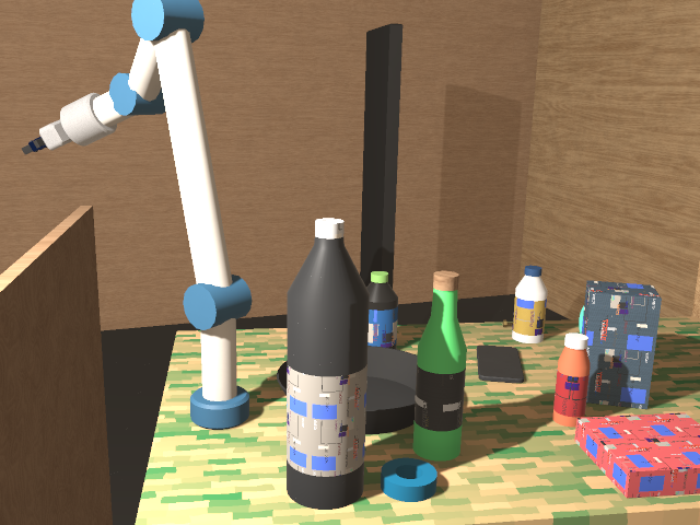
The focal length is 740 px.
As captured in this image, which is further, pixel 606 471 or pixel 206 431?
pixel 206 431

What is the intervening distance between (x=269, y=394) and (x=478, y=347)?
1.293 feet

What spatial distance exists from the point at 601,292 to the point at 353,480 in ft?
1.543

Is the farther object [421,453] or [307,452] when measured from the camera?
[421,453]

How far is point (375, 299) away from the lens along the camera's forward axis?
48.53 inches

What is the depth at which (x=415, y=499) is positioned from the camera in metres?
0.822

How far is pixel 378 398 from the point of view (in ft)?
3.535

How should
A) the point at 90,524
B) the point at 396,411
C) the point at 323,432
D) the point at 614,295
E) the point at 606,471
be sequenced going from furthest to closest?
1. the point at 90,524
2. the point at 614,295
3. the point at 396,411
4. the point at 606,471
5. the point at 323,432

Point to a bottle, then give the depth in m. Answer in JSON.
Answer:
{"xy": [529, 307], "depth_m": 1.316}

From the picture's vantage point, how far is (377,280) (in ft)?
4.068

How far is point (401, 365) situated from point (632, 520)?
1.373 ft

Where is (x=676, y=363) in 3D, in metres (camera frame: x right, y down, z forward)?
(0.553, 0.171, 1.252)

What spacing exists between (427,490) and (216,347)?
12.95 inches

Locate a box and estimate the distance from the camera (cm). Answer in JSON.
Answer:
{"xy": [620, 341], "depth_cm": 105.7}

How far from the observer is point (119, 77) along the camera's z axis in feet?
3.495

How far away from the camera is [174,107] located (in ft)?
3.026

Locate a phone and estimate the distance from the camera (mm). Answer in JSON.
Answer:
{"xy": [499, 364], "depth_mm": 1206}

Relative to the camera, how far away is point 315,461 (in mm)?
791

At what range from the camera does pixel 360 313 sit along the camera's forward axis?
2.517 ft

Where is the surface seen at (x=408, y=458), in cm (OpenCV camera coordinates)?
(6.9, 23.3, 87.8)
